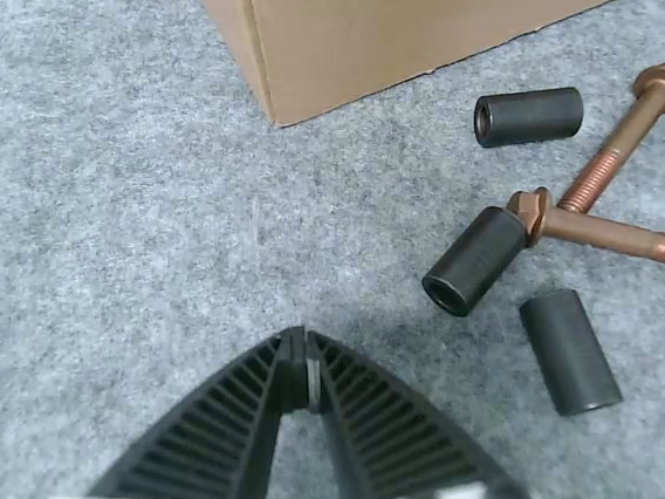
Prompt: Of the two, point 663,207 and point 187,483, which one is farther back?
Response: point 663,207

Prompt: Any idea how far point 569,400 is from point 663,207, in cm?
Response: 8.6cm

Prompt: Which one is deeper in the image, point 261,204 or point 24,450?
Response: point 261,204

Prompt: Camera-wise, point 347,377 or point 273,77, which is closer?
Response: point 347,377

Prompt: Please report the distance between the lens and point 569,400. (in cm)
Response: 14.8cm

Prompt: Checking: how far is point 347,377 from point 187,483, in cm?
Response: 4.0cm

